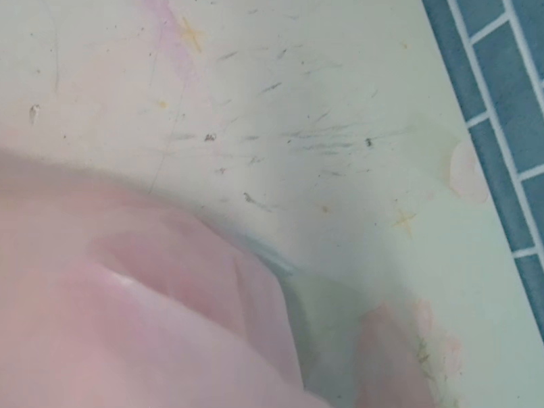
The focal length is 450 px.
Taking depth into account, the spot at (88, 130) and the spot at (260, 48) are 142 millimetres apart.
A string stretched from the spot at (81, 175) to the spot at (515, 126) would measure 381 millimetres.
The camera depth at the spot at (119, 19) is 281 millimetres.
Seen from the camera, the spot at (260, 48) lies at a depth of 337 millimetres.
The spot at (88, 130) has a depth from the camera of 248 millimetres.
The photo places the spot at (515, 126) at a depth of 446 millimetres.
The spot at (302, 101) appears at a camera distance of 344 millimetres.
